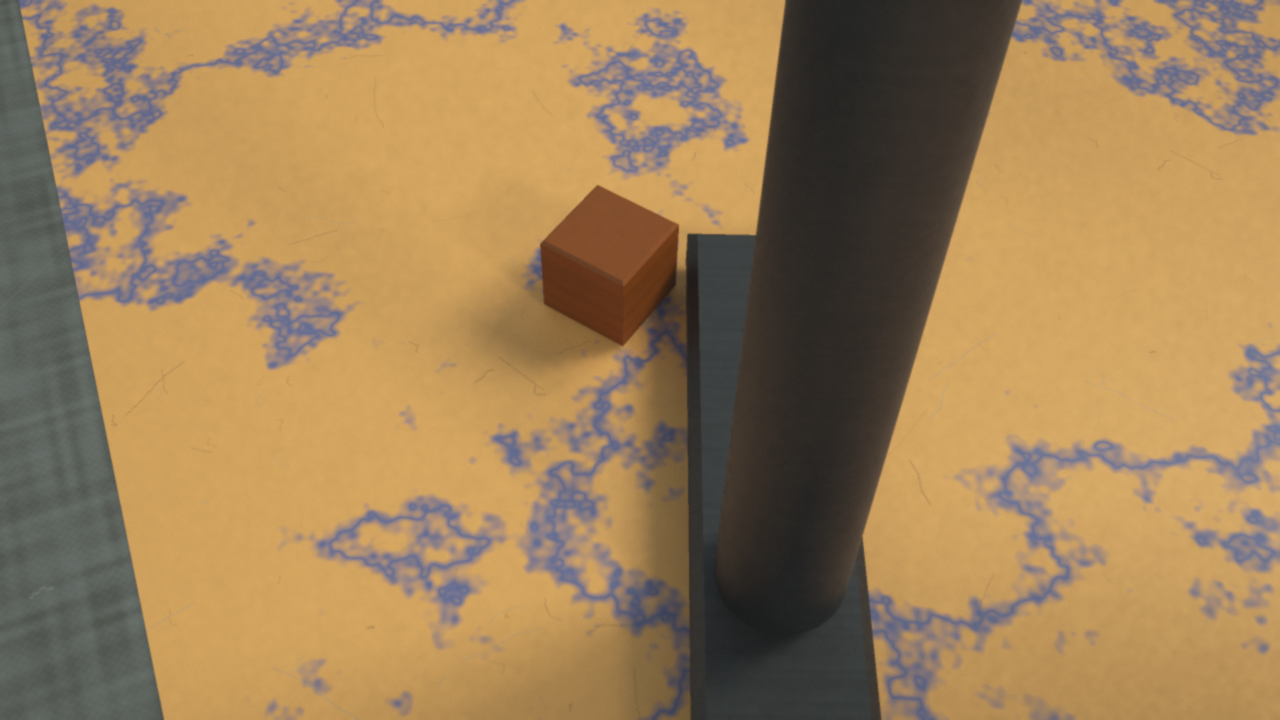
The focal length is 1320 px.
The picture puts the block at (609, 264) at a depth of 0.254 m.
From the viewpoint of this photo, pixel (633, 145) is 0.303 m away.
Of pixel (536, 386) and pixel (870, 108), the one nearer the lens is pixel (870, 108).
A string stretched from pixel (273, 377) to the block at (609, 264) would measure 0.071 m.
